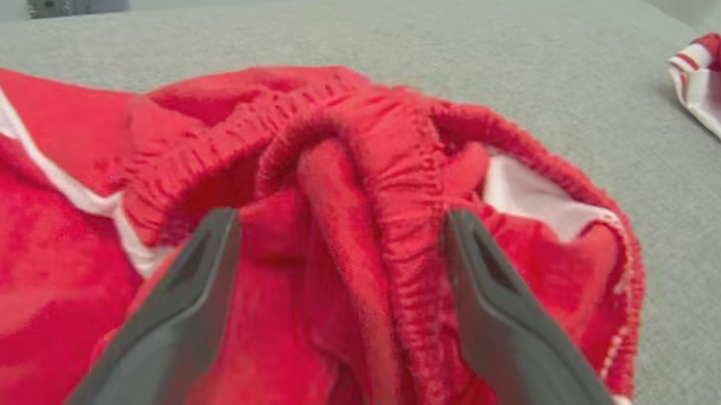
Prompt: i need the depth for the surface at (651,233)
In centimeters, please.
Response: 23 cm

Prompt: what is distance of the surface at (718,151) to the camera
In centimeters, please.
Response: 31 cm

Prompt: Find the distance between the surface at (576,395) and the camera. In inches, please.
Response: 3 in

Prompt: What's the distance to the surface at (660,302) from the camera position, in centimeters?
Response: 20 cm

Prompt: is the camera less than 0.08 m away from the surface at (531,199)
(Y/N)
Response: N

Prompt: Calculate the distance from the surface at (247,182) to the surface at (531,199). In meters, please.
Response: 0.07 m

